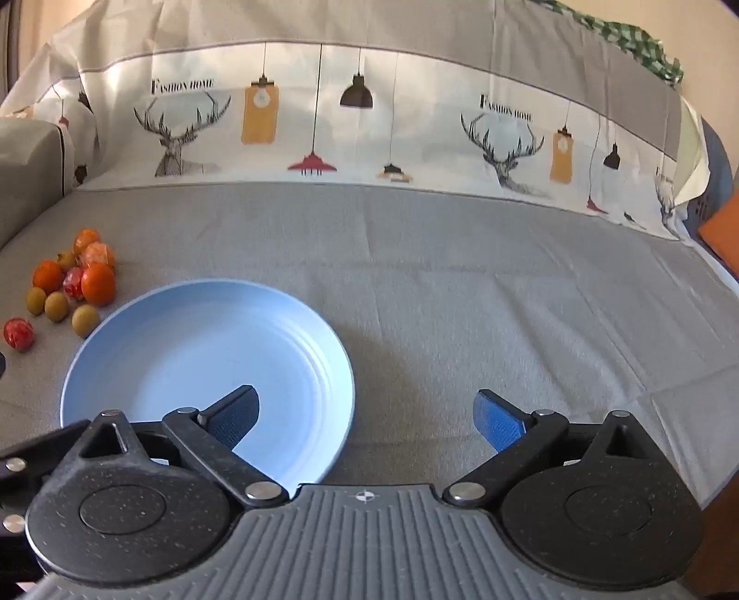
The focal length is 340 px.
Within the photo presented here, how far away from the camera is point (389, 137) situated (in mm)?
552

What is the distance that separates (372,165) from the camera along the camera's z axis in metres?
0.549

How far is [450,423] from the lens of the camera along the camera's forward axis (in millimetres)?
219

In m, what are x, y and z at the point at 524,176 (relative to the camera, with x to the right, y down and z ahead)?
(0.320, -0.269, 0.608)

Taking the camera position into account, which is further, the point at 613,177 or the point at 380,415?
the point at 613,177

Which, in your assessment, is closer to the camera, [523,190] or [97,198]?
[97,198]

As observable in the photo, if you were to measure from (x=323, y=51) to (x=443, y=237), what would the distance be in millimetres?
395

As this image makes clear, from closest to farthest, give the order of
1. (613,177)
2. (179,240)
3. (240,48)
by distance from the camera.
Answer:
(179,240), (240,48), (613,177)

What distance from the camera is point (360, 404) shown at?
224 mm

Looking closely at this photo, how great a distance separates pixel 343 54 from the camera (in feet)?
1.554

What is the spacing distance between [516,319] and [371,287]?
14.3 centimetres

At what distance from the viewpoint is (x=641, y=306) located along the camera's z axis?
1.189 feet

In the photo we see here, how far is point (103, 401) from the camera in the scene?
17.9 centimetres

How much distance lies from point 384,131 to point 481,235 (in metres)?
0.272

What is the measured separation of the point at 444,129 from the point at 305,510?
0.643 metres

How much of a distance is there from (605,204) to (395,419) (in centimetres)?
77.0

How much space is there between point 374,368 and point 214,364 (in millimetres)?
116

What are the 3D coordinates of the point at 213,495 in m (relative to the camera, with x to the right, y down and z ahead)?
(-0.028, 0.034, 0.052)

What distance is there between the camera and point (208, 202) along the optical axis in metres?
0.415

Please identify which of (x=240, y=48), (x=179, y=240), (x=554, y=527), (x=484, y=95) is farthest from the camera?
(x=484, y=95)

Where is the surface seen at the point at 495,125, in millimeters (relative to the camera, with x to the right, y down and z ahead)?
(250, -354, 563)

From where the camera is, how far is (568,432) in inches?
3.02

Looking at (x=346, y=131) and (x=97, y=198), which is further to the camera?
(x=346, y=131)
